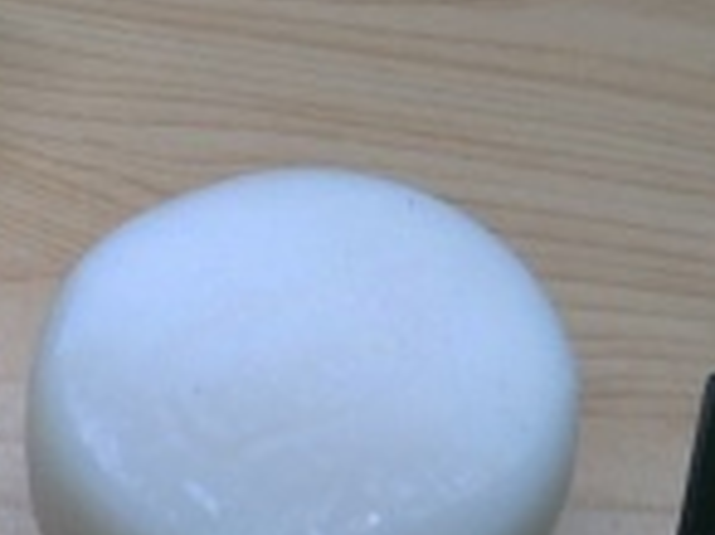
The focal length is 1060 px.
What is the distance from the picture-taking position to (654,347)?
17.5 centimetres

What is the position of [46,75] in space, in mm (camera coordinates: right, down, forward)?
(-61, -38, 206)

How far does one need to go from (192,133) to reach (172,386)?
0.092m

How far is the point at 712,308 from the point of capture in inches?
7.13

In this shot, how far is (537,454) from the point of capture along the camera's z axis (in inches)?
4.61

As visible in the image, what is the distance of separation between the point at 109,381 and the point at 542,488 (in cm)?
4.9

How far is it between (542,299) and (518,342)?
0.034ft

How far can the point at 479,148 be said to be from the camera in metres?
0.202

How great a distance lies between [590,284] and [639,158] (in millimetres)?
33

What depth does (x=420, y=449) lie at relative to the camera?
11.4 cm

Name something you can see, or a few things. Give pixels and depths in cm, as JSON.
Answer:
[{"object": "white soap", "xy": [303, 435], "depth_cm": 11.4}]

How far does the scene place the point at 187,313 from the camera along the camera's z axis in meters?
0.122

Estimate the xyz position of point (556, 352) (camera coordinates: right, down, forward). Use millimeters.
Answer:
(22, 10, 126)

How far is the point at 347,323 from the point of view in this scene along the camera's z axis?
123 mm

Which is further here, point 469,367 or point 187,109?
point 187,109

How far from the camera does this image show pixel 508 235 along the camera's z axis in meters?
0.188
